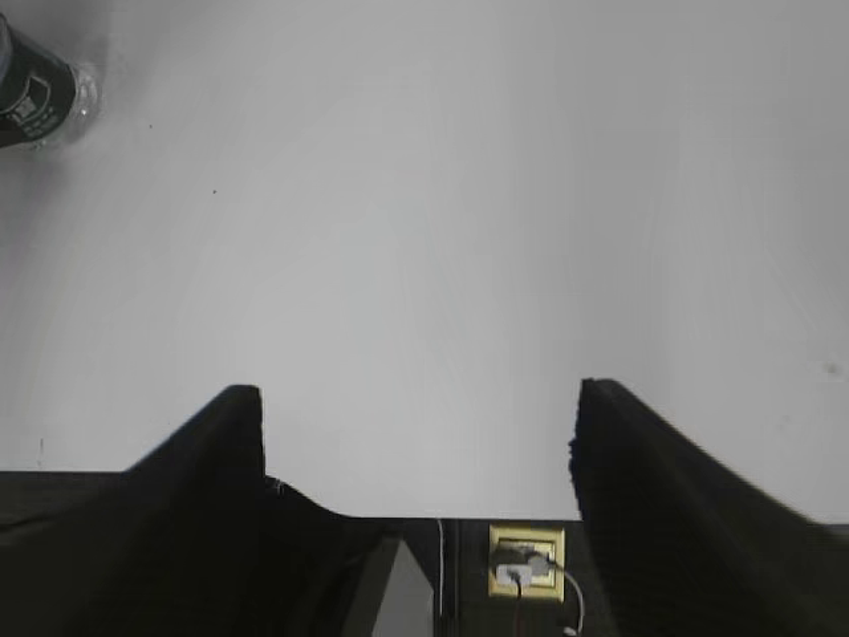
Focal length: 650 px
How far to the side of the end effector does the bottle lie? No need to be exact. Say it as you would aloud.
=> eighteen centimetres left
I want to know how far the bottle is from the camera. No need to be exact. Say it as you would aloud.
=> thirty-three centimetres
